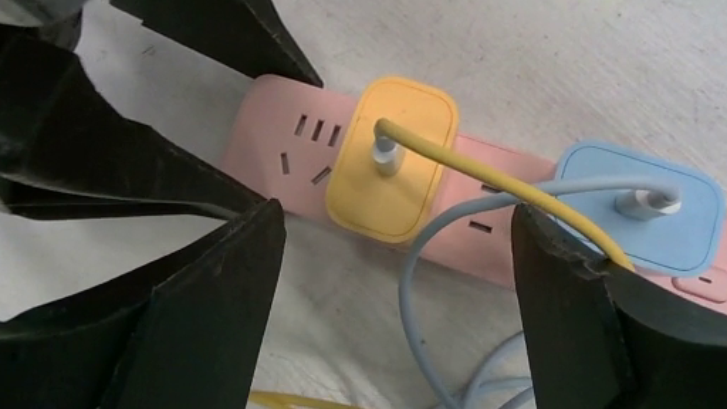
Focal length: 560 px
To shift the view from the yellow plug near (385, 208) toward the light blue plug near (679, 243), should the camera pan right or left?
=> right
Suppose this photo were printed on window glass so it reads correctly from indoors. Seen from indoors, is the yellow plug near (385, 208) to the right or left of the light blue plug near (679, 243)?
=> left
